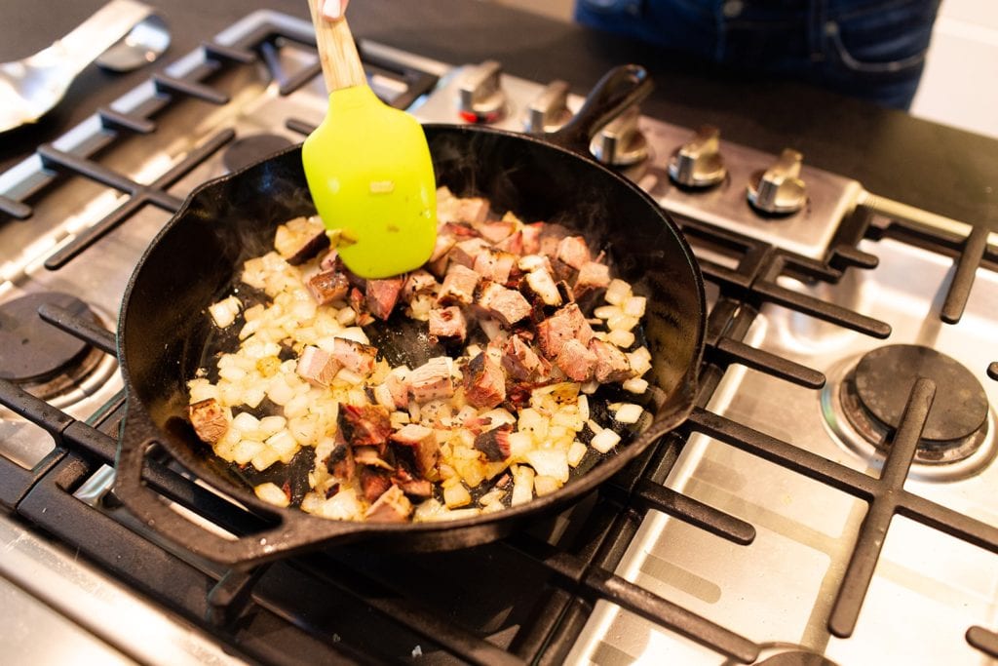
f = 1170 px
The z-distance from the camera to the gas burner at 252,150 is 76.1 centimeters.
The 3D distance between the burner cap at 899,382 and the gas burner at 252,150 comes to 42.2 centimeters.
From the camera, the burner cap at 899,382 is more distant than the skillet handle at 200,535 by 13.2 centimeters.
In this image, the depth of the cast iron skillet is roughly 70.4 centimeters.
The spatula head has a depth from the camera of 63.1 centimeters.
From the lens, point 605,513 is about 56.1 centimeters away.
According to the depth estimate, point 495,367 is 61.6 centimeters from the camera.
